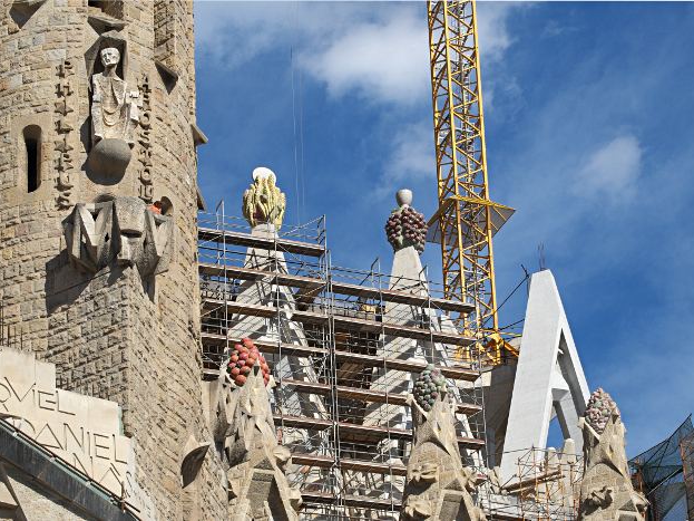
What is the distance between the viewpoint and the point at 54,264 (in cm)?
2767

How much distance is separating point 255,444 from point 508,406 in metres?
26.7

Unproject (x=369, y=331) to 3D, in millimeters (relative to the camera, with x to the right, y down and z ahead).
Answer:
(723, 2316, 51102)

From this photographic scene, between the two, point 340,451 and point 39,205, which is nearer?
point 39,205

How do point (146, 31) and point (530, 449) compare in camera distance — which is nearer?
point (146, 31)

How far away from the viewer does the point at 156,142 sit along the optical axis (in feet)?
98.5

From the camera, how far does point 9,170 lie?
94.1 ft

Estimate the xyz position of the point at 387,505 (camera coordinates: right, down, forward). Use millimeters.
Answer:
(1192, 7288, 46794)

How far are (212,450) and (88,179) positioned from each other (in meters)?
6.05

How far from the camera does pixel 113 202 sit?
27.5m

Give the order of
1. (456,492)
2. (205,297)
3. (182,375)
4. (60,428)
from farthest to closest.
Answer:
(205,297)
(456,492)
(182,375)
(60,428)

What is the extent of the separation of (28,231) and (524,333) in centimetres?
3374

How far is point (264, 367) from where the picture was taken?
1433 inches

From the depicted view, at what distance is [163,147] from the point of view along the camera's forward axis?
99.2 feet

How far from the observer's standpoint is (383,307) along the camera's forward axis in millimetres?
52919

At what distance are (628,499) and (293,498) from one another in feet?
37.6

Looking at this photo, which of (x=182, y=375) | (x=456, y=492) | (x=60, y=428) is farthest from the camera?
(x=456, y=492)

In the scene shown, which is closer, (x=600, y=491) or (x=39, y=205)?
(x=39, y=205)

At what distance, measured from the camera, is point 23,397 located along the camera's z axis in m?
24.2

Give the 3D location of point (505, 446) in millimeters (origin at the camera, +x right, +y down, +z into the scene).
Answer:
(5627, 6619, 56021)

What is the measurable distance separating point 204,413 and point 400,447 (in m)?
20.3

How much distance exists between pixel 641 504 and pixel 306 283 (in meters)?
13.1

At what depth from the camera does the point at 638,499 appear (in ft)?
137
